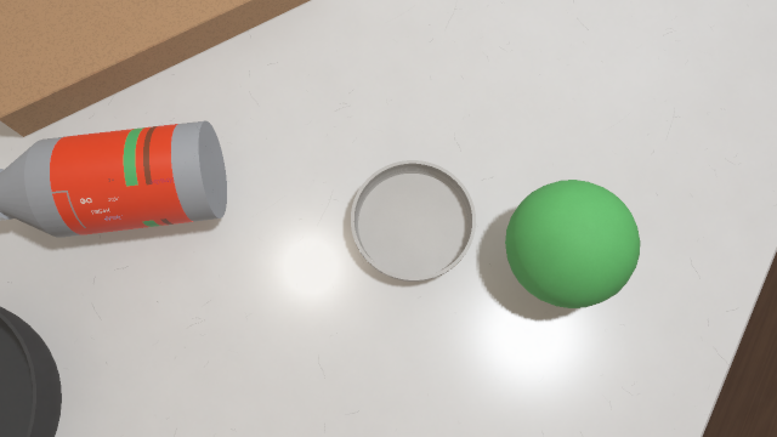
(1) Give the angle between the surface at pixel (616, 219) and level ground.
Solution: Roughly 25°
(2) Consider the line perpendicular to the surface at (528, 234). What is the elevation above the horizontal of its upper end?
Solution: Roughly 36°
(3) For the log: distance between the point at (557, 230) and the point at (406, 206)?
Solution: Roughly 10 centimetres
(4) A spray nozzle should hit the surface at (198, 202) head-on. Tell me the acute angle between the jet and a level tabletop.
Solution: Roughly 31°
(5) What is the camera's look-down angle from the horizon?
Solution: Roughly 73°
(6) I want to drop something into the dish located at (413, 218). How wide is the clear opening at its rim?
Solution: Roughly 7 centimetres
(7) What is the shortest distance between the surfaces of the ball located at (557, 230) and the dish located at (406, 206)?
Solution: Roughly 2 centimetres
